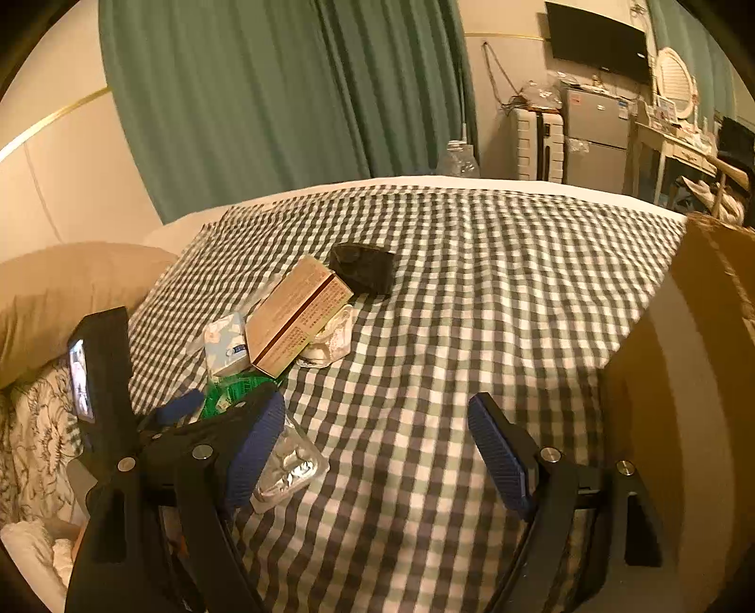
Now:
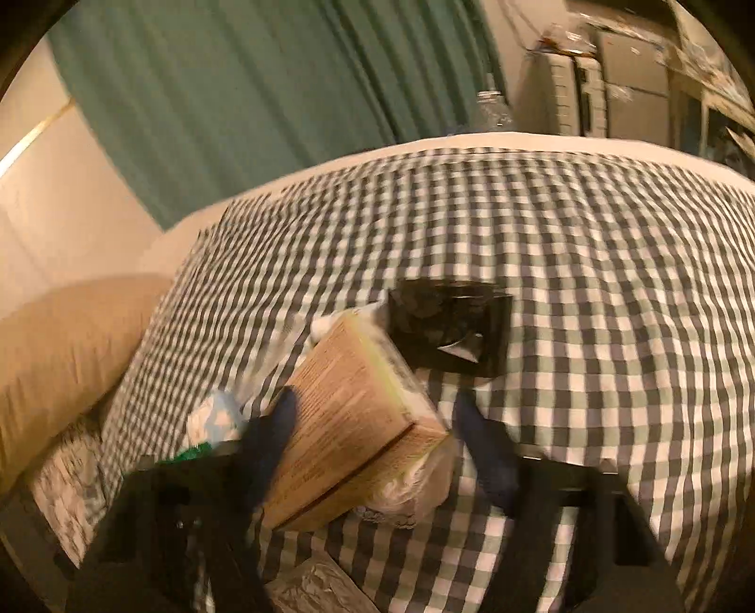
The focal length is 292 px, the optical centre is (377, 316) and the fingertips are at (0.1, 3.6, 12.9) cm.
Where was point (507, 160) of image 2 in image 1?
[425, 194]
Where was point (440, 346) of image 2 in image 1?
[355, 278]
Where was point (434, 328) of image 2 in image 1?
[353, 268]
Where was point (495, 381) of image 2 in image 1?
[385, 300]
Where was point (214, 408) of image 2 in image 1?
[231, 321]
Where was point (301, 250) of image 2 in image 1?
[283, 240]
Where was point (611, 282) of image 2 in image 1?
[468, 258]
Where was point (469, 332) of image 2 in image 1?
[371, 270]
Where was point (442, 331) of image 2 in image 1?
[357, 270]
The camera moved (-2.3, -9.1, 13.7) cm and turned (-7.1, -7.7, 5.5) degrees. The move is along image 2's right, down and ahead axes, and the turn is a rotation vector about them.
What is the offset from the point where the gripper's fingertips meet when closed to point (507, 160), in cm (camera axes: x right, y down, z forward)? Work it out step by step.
In image 1: (425, 194)
Lens distortion: too large to triangulate
Depth ≈ 23.4 cm
Right of the camera ≈ 12.7 cm
Down from the camera ≈ -15.2 cm
Offset = (right, down, depth) − fingertips = (12.7, -15.2, 23.4) − (0.1, 3.6, 12.9) = (12.6, -18.8, 10.5) cm
Between the fingers? no
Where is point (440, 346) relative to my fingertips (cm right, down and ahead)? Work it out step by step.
In image 1: (355, 278)
Lens distortion: small
Without the rotation = (355, 278) rotated by (7.1, 7.7, -5.5) degrees = (389, 241)
Disparity in y = 241 − 346 = -105 px
Pixels from centre = 241 − 316 = -75 px
Depth = (focal length × move down − pixels from centre × move ahead) ÷ disparity = (292 × (-9.1) − (-75) × 13.7) ÷ (-105) = (-2657.2 − (-1027.5)) ÷ (-105) = -1629.7 ÷ (-105) = 15.5 cm
Right of the camera = (x − centre x) × depth ÷ focal length = (440 − 377) × 15.5 ÷ 292 = 3.3 cm
Down from the camera = (y − centre y) × depth ÷ focal length = (346 − 316) × 15.5 ÷ 292 = 1.6 cm
Offset = (right, down, depth) − fingertips = (3.3, 1.6, 15.5) − (0.1, 3.6, 12.9) = (3.2, -2.0, 2.6) cm
Between the fingers? no
